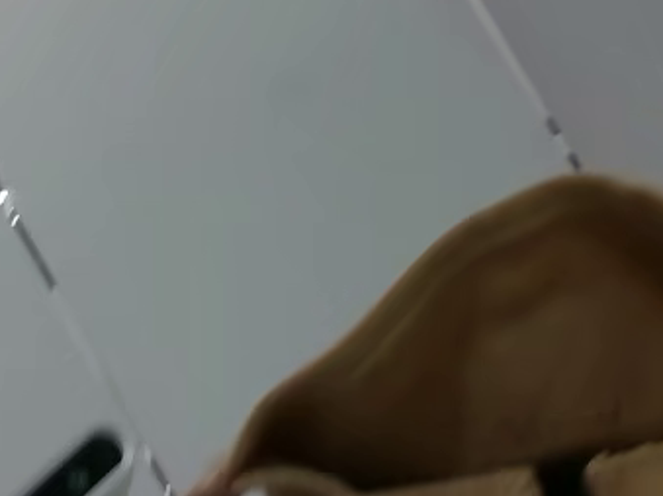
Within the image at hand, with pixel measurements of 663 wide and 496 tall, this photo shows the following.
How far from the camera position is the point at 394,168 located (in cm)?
95.4

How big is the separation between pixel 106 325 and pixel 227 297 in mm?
94

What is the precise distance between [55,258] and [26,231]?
1.17 inches

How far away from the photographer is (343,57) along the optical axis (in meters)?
0.96

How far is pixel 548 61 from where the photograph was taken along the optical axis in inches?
38.01

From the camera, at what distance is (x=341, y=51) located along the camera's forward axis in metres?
0.96

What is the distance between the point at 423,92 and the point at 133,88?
238mm

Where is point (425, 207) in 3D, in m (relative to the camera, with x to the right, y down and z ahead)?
(0.075, -0.032, 0.956)

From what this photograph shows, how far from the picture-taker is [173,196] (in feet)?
2.95

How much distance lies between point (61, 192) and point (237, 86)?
0.16 metres

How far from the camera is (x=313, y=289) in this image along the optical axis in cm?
92.0

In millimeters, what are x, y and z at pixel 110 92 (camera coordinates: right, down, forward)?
(-170, -120, 901)

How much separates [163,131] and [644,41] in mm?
370

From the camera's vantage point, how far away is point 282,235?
920mm

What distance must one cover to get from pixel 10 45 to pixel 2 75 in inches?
0.96

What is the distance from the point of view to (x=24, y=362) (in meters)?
0.85

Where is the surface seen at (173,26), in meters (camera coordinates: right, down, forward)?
(-0.125, -0.176, 0.924)

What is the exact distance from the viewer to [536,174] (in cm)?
98.9
